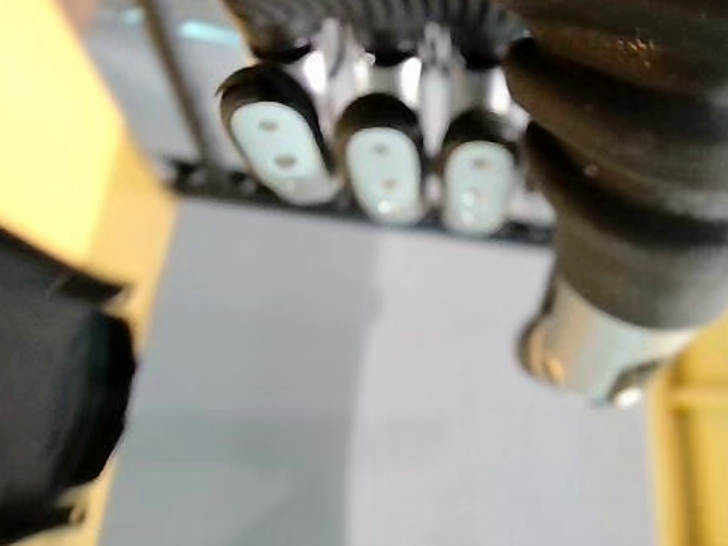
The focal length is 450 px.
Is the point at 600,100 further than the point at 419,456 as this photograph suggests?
No

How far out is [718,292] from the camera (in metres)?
0.070

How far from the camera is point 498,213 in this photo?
0.115m

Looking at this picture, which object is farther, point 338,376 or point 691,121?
point 338,376

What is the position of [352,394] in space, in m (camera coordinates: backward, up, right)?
(-0.792, -0.209, -0.017)

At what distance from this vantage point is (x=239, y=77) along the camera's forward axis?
0.302 ft

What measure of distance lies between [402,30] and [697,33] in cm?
5.6

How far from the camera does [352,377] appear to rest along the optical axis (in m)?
0.799

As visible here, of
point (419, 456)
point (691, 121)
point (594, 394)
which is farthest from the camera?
point (419, 456)

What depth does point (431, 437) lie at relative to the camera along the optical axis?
791 mm

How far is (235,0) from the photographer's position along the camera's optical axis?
8.3cm

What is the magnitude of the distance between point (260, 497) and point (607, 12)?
805 mm

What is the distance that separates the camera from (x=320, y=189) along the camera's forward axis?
0.390 feet

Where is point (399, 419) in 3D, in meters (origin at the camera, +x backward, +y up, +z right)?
(-0.792, -0.255, 0.066)

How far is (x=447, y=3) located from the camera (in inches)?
3.07

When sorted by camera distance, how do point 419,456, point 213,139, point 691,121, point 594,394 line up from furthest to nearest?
point 419,456 → point 213,139 → point 594,394 → point 691,121

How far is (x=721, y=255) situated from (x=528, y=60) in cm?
4.1

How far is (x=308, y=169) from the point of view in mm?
110

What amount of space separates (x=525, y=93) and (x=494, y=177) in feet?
0.124

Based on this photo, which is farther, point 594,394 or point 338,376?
point 338,376

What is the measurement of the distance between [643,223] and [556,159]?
17mm

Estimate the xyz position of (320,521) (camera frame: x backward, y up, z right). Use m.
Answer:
(-0.740, -0.392, -0.065)

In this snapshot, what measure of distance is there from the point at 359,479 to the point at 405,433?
104 millimetres
